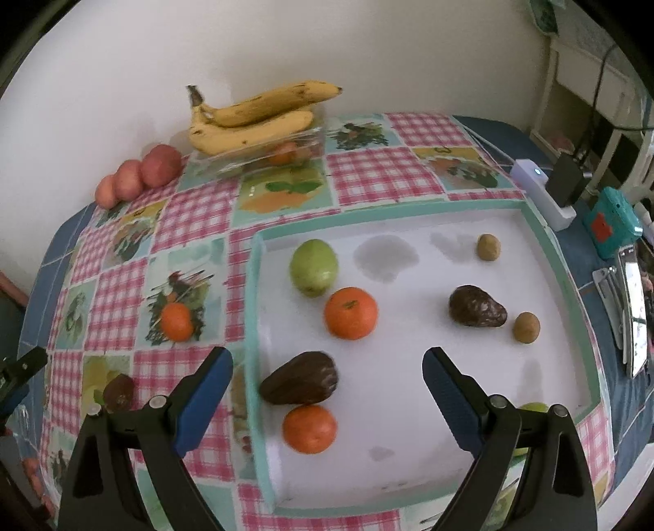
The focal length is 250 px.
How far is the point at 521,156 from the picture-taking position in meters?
0.298

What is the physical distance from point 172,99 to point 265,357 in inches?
17.89

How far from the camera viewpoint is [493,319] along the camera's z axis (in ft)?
0.529

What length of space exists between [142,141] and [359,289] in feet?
1.666

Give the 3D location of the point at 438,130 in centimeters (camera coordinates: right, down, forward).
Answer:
(18.7, -24.9, 33.1)

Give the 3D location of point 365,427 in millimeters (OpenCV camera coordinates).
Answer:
(28, 104, 155)

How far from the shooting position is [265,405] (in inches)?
6.40

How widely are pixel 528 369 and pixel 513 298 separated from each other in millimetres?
68

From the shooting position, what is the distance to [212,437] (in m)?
0.161

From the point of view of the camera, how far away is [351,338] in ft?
0.559

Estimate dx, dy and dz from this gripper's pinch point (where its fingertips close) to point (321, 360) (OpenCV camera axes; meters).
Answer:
(-0.004, 0.014, 0.026)

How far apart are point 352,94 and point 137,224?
0.411 meters

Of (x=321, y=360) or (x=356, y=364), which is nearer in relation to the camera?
(x=321, y=360)

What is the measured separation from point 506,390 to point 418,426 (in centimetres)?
8.0

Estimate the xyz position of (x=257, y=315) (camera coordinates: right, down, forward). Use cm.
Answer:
(-5.4, 2.8, 19.4)

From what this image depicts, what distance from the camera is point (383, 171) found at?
0.276 meters

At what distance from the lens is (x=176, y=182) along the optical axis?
346 mm

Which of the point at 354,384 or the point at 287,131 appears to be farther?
the point at 287,131

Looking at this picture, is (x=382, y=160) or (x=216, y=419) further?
(x=382, y=160)

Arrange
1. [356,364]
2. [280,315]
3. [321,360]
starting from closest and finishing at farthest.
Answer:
[321,360] < [356,364] < [280,315]

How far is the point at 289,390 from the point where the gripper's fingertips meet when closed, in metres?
0.048

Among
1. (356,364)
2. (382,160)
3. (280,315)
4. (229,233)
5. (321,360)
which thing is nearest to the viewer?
(321,360)

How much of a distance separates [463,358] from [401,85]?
1.421 feet

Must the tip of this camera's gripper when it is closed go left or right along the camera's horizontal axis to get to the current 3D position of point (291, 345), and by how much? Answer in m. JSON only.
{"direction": "left", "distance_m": 0.028}

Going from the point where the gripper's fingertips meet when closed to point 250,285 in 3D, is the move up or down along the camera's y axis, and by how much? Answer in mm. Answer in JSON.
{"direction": "up", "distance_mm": 33}

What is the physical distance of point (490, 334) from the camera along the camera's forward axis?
0.567 feet

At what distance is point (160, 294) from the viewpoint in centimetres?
23.5
